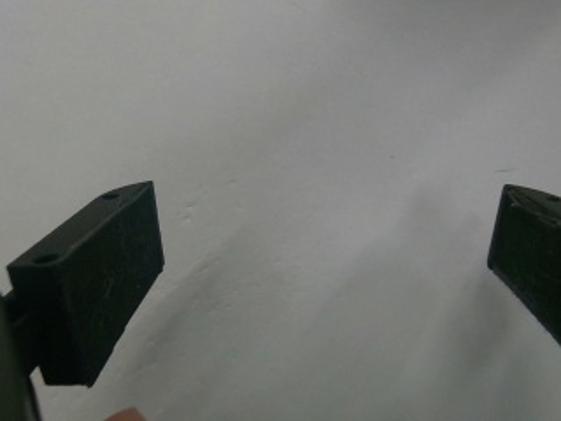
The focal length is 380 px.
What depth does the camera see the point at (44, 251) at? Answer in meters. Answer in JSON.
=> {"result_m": 0.068}
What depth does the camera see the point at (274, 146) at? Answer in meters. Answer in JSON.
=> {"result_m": 0.140}
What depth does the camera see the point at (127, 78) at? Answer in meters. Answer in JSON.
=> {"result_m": 0.159}
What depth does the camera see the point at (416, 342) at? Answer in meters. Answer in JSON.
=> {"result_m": 0.109}
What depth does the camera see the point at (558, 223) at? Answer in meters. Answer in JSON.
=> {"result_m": 0.071}
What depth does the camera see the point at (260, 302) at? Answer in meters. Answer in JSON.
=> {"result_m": 0.117}
